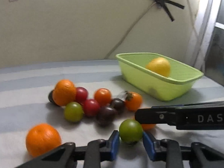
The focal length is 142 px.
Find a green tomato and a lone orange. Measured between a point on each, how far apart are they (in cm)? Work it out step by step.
Green tomato: at (131, 131), depth ≈ 14.5 cm
Lone orange: at (43, 139), depth ≈ 11.3 cm
Difference in the image plane ≈ 8.4 cm
Depth difference = 14.5 - 11.3 = 3.2 cm
Distance = √(difference in the image plane² + depth difference²) = √(8.4² + 3.2²) = 9.0 cm
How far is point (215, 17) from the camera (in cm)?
51.1
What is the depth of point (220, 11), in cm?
48.3
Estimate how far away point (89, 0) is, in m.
0.331
